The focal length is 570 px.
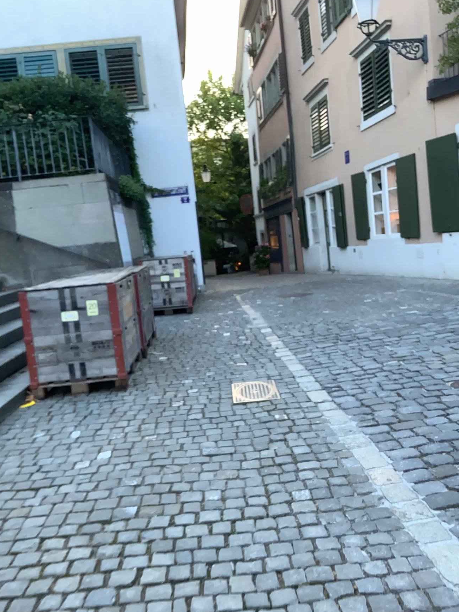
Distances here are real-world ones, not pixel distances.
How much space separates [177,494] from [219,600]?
0.87 metres

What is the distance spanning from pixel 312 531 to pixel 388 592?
1.58 feet

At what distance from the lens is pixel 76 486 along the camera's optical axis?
3040 millimetres

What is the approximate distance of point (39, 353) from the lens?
15.8 feet

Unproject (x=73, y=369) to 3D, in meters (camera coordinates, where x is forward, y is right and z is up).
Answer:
(4.81, -1.32, -0.54)

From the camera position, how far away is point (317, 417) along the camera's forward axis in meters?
3.78

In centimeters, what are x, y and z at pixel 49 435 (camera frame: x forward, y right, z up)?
(386, -122, -88)

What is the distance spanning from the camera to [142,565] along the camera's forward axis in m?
2.26

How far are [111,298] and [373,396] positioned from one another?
2.29m

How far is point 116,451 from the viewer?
11.4 ft

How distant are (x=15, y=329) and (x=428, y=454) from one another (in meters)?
3.51

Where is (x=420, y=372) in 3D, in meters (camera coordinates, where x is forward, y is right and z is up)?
(4.40, 1.47, -0.51)

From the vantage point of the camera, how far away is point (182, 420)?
156 inches

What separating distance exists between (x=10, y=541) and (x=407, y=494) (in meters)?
1.81

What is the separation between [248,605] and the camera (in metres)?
1.98

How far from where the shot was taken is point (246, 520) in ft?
8.37

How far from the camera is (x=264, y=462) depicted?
3152 mm
